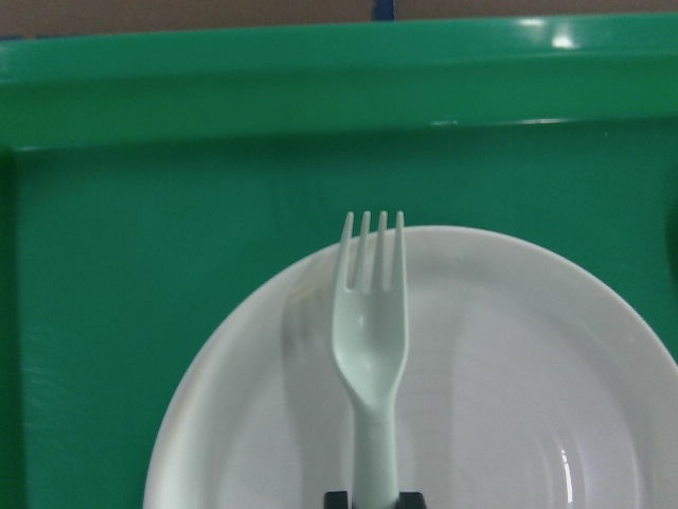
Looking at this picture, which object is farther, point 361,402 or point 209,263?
point 209,263

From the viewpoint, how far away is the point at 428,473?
0.171 metres

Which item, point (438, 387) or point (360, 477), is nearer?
point (360, 477)

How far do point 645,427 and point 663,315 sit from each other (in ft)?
0.145

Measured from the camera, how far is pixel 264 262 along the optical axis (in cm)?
18.0

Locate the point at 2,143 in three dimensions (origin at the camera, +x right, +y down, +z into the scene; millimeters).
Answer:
(-119, -40, 173)

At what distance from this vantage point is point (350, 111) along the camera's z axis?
173 millimetres

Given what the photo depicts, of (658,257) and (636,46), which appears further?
(658,257)

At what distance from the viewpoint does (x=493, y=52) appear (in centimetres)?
15.6

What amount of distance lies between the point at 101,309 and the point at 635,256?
200mm

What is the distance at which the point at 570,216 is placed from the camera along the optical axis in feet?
0.614

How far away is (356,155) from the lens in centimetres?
18.3

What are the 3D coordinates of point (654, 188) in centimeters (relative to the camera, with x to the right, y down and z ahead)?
(12.2, -2.6, 19.0)

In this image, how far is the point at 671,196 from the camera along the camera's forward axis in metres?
0.190

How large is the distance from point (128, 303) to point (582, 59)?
0.575 feet

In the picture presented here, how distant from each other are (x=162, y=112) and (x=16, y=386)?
0.357 ft

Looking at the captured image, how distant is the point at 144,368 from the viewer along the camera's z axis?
0.576 feet

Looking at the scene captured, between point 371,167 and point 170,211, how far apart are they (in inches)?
2.98

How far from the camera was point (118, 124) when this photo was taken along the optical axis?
0.558ft

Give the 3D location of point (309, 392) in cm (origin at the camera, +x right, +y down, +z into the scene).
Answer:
(-1.0, 4.7, 17.0)

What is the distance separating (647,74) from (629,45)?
0.017 m
